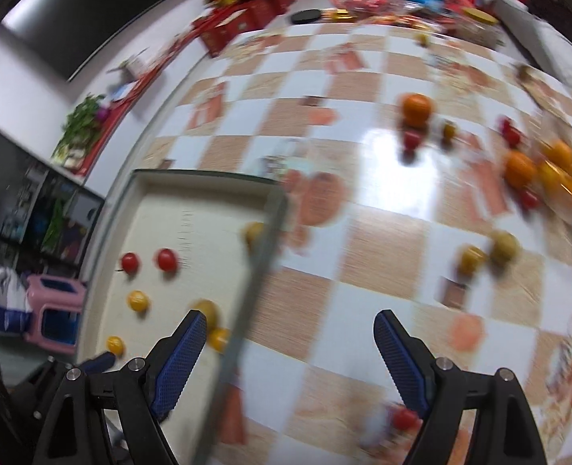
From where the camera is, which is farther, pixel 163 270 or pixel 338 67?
pixel 338 67

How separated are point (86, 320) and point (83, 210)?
1.332 metres

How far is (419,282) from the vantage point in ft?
0.526

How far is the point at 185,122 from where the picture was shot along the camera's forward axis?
12.51 inches

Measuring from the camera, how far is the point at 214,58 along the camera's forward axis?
162.7 centimetres

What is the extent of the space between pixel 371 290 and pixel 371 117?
6.94 inches

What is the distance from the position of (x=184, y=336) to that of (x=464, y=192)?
228 mm

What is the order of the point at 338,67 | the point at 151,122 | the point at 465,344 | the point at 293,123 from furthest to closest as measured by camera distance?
the point at 151,122
the point at 338,67
the point at 293,123
the point at 465,344

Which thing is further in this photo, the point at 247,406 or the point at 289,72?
the point at 289,72

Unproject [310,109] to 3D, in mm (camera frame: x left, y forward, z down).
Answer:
(-28, 255, -141)

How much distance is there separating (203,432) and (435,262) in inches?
8.82

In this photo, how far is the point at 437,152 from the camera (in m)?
0.191

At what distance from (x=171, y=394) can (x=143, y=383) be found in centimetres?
1.1

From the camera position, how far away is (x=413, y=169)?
0.634 feet

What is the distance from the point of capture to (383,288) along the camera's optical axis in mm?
168

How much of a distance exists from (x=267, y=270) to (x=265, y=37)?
0.449 meters

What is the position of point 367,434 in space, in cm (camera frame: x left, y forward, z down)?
(-6.0, 12.9, 14.8)

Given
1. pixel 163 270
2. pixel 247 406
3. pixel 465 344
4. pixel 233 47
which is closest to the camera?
pixel 465 344

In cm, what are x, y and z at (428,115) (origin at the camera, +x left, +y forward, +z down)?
(-13.2, 18.4, -11.2)

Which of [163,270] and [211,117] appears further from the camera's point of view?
[211,117]

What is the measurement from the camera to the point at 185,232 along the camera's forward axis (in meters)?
0.236

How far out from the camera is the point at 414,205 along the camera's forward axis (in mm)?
182

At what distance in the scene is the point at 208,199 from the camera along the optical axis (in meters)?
0.241
